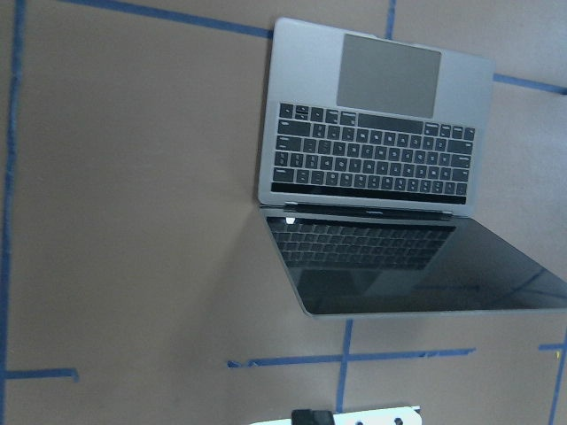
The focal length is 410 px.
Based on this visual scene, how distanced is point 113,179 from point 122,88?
9.6cm

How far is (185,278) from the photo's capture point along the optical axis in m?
0.476

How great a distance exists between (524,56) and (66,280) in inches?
25.50

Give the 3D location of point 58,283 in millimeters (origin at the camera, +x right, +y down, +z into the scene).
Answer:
(-241, 73, 438)

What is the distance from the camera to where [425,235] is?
486 mm

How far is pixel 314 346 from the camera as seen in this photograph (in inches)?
21.06

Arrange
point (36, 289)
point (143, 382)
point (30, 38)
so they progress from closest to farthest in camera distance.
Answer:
point (30, 38) < point (36, 289) < point (143, 382)

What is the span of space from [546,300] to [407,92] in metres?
0.283

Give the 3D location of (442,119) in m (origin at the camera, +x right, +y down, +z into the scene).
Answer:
(0.206, -0.124, 0.534)

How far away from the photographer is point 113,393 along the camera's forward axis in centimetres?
47.0

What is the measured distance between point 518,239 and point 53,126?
2.049ft

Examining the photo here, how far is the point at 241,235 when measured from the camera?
1.602 feet

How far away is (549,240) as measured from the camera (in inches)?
24.62

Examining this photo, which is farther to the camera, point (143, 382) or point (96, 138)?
point (143, 382)

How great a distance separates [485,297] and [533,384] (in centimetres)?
40.8

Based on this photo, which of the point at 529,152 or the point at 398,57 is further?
the point at 529,152

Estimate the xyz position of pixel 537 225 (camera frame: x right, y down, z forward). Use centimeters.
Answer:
(37.8, 1.6, 61.4)

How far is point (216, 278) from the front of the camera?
0.487 meters

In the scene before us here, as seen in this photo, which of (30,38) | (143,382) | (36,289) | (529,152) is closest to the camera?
(30,38)

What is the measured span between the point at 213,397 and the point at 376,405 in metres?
0.229

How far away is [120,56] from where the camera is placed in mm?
427

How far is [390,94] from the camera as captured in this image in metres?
0.509

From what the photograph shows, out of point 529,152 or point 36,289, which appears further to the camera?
point 529,152
